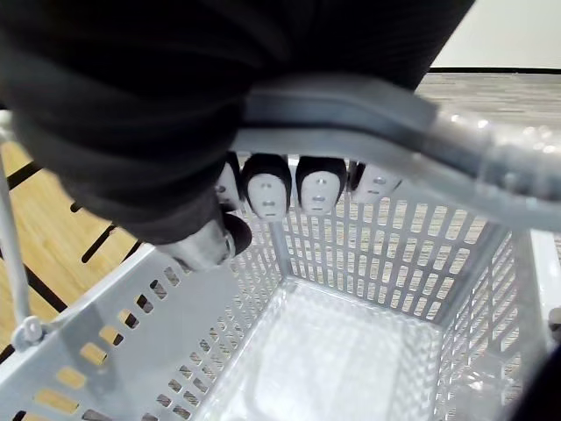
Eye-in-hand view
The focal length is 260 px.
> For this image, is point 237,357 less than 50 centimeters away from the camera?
yep
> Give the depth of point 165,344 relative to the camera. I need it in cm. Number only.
22.8
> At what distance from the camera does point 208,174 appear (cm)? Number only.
6.7
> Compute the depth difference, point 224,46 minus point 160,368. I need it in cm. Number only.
-18.0
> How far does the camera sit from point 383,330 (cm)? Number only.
32.7
